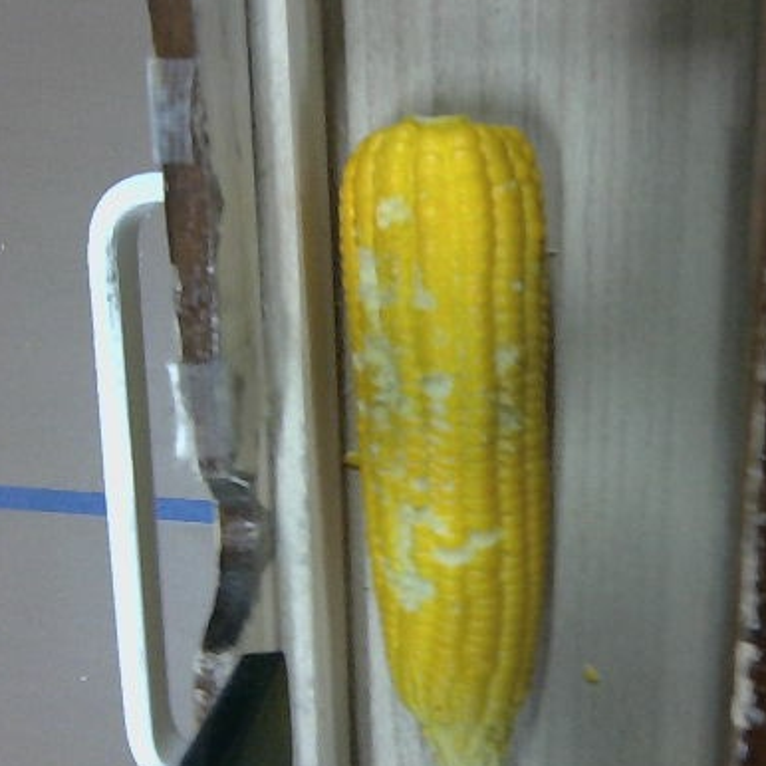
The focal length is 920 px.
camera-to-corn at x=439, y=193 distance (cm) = 21.5
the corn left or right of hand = left
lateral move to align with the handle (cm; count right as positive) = -10.0
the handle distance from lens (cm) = 22.3
